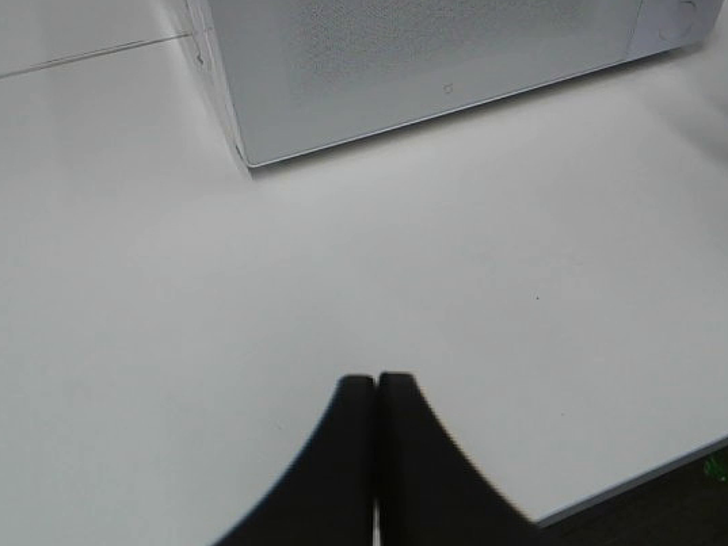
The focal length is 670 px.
1. What's the depth to the surface at (438,451)?
90 millimetres
2. Measured from the camera, is the surface at (252,468) farther than the surface at (452,151)?
no
3. Between the surface at (435,374) and the surface at (438,451), what's the distance?
328 millimetres
4. In this picture, how far from the camera is the surface at (163,377)?
424 millimetres
5. Is it more than 900 millimetres from the camera to the surface at (435,374)?
no
6. Say the depth of the surface at (355,69).
485 millimetres
7. How far is the surface at (448,193) from where the picture was taken?
516 millimetres
